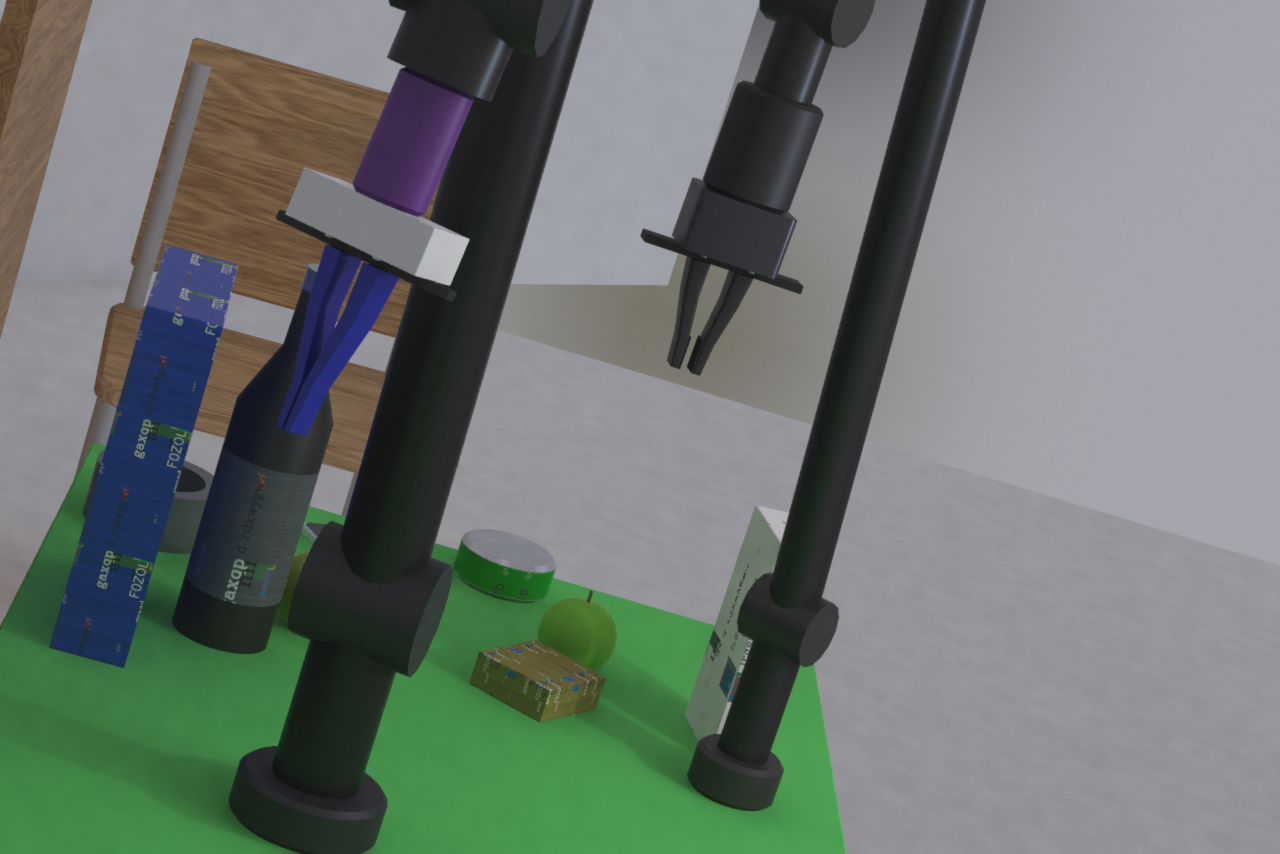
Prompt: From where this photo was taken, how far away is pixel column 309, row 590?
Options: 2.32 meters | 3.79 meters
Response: 2.32 meters

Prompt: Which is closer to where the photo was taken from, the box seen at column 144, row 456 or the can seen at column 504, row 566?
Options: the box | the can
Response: the box

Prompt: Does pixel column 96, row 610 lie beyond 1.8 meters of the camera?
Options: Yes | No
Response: Yes

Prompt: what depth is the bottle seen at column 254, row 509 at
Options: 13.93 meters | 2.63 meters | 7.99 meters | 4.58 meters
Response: 2.63 meters

